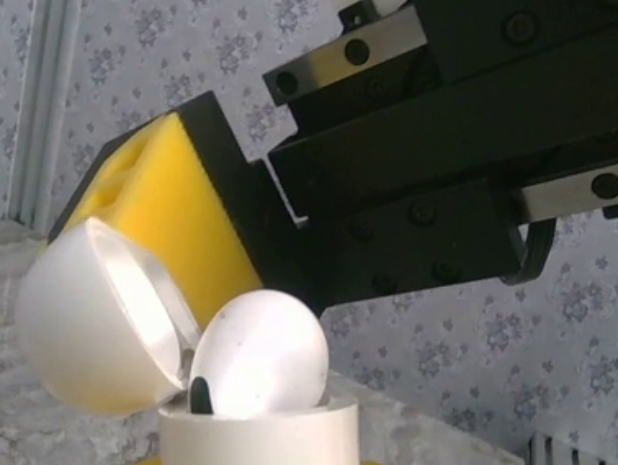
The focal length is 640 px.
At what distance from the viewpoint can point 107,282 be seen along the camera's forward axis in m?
0.08

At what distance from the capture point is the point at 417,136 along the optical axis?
142 millimetres

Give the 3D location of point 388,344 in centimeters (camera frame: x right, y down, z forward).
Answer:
(9.5, 13.6, 78.5)

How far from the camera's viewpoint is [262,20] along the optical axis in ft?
2.46

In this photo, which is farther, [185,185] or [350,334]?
[350,334]

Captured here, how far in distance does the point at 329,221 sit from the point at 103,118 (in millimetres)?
754

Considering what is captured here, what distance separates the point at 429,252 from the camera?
149 millimetres

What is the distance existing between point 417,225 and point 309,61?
4.5 cm

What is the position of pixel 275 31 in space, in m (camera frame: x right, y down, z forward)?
(-0.040, -0.230, 0.749)

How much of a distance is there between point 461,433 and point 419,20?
2.107 feet

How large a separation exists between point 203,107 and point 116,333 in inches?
3.00

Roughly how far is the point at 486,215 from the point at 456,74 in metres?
0.03

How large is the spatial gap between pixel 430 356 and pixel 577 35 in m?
0.68

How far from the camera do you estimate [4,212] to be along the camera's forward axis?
87.3 cm

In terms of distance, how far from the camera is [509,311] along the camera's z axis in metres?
0.73

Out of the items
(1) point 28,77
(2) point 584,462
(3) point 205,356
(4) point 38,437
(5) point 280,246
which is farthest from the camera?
(1) point 28,77

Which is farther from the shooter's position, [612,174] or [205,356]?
[612,174]

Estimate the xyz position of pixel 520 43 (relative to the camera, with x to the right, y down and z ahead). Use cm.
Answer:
(3.9, -3.5, 12.3)

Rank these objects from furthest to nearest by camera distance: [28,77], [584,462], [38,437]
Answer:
[28,77]
[584,462]
[38,437]

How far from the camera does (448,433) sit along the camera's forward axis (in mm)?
690

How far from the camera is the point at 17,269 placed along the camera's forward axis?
0.72m

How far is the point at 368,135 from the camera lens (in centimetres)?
14.6
